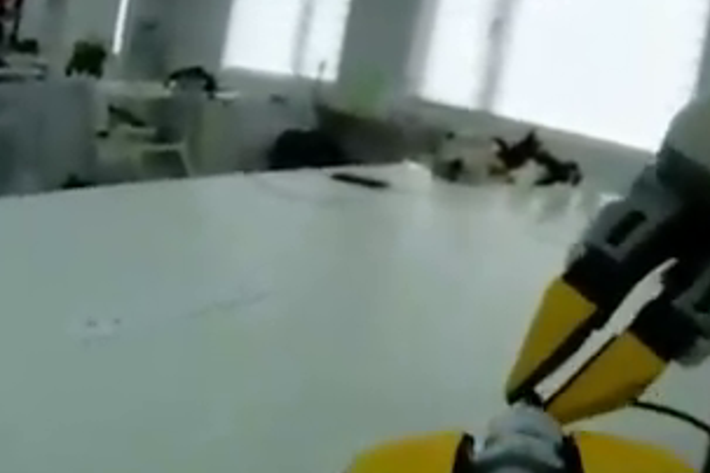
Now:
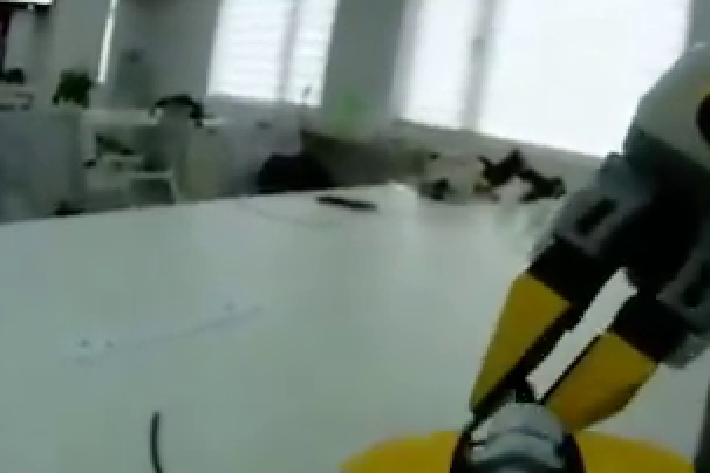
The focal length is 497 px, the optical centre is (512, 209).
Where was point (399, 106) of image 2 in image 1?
[415, 84]
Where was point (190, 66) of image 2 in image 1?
[205, 39]
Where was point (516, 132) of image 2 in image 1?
[532, 114]
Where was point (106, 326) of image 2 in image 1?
[115, 305]
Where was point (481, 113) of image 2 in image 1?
[498, 94]
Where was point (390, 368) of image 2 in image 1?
[402, 354]
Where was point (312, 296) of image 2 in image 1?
[324, 277]
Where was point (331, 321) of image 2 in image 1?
[343, 304]
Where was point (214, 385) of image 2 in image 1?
[223, 368]
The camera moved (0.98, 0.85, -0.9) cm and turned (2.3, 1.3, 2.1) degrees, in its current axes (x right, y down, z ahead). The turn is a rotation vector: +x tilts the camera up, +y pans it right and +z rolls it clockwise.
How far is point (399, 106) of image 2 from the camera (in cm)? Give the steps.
In image 1: (415, 84)
Lens distortion: small
With the camera's turn undone = (415, 84) rotated by (-2.3, -1.3, -2.1) degrees = (400, 108)
Parallax in y = 108 - 106 = 2 px, too small to triangulate
Estimated depth ≈ 290.3 cm
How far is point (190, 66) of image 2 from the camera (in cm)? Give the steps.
In image 1: (205, 39)
Lens distortion: too large to triangulate
Estimated depth ≈ 373.4 cm
